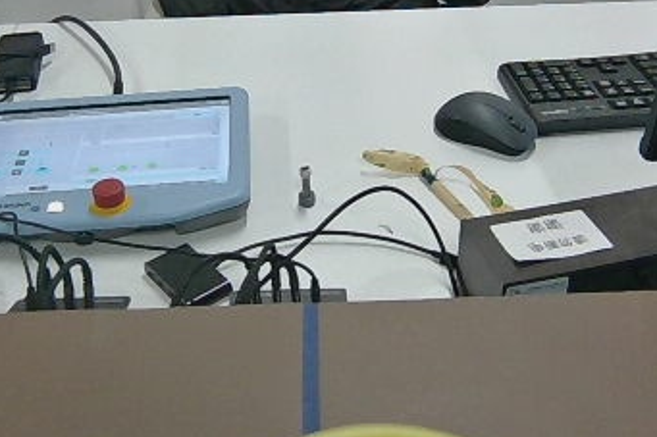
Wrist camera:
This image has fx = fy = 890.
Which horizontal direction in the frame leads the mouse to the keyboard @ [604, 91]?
right
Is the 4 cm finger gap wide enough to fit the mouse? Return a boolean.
false
